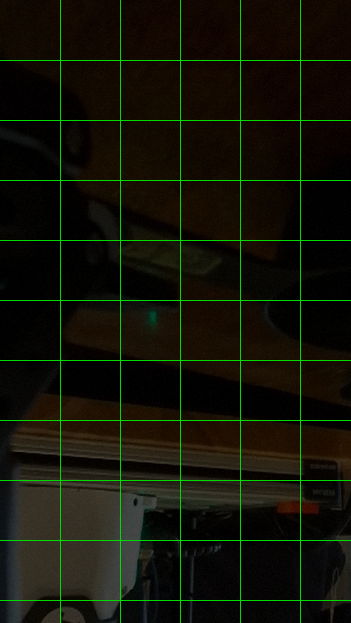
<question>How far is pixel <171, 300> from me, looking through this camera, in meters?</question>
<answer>0.152 meters</answer>
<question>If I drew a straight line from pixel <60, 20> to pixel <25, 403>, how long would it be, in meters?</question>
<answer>0.096 meters</answer>
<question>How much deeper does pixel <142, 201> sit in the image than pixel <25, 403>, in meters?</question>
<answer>0.125 meters</answer>
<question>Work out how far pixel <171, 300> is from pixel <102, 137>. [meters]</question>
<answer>0.061 meters</answer>
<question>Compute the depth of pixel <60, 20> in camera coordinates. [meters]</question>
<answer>0.147 meters</answer>
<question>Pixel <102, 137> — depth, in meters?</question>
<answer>0.185 meters</answer>
